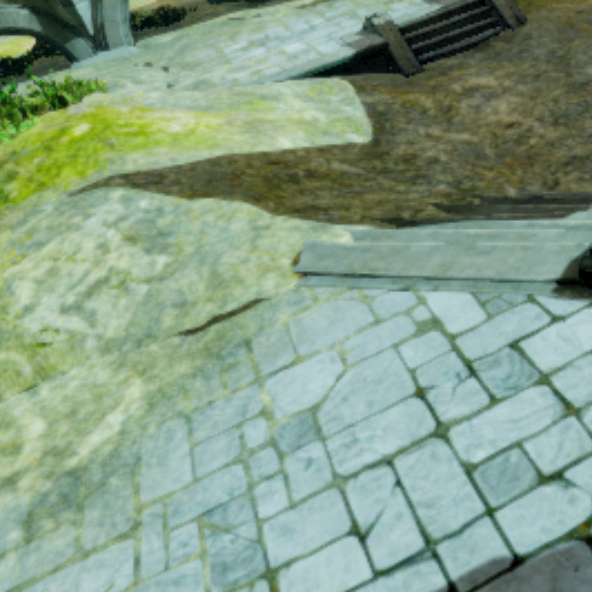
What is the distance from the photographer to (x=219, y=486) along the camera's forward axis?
6.31 metres

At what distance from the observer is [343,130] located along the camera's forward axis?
13.5m

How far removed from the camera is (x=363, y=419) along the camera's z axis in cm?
625

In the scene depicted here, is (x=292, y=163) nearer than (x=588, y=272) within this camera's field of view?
No

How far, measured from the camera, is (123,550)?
6.17m

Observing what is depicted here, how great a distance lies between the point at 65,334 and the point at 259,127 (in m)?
5.82

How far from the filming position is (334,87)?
1548cm

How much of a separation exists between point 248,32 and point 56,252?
45.4 ft

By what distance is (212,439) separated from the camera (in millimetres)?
6832

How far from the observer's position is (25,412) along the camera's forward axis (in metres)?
8.36

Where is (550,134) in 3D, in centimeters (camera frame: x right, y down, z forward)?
(443, -280, 1156)

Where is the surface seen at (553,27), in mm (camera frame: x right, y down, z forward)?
(6026, -6331, 15377)

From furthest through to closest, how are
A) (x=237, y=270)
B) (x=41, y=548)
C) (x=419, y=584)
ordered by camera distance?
(x=237, y=270)
(x=41, y=548)
(x=419, y=584)

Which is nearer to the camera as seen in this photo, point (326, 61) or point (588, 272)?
point (588, 272)

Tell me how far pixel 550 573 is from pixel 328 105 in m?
11.6

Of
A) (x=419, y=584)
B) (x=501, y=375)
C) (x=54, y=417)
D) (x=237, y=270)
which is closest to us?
(x=419, y=584)

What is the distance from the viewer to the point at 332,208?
10.2m

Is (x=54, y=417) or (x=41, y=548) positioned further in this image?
(x=54, y=417)

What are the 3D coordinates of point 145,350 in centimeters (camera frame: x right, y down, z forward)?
(-155, 54, 849)

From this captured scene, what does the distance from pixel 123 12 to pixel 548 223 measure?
65.0 ft

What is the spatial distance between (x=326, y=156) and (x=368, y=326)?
578 centimetres

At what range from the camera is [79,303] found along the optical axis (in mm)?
9338

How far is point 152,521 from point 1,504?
171 cm
